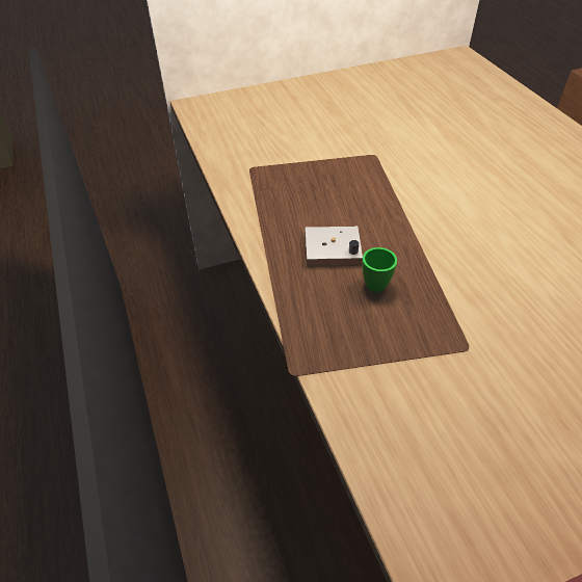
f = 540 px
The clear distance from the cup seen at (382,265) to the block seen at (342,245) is 0.033 m.
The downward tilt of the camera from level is 47°.
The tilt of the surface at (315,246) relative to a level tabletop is 0°.
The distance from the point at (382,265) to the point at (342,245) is 0.106 m.
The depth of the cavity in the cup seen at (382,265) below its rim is 0.068 m.
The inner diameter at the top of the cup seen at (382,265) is 0.059 m.
